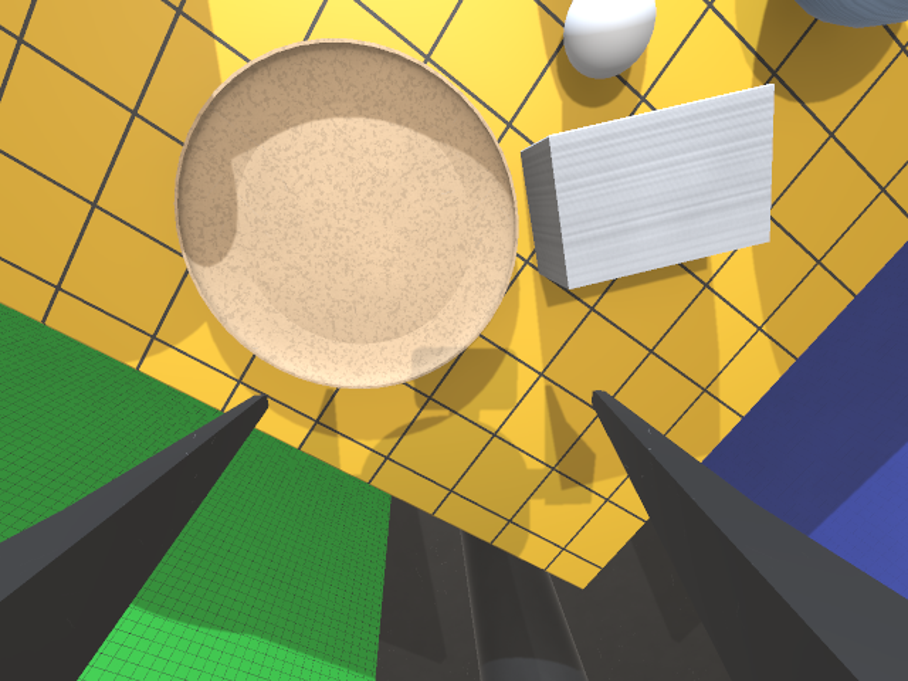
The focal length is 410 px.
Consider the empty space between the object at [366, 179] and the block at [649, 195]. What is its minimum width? 0.7 cm
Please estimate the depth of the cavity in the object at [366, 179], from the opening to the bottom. 0.9 cm
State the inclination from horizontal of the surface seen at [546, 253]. 90 deg
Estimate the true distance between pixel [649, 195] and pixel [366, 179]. 10.7 cm
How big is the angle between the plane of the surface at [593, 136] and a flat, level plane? 0 deg
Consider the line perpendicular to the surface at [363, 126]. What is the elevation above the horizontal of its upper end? 90 deg
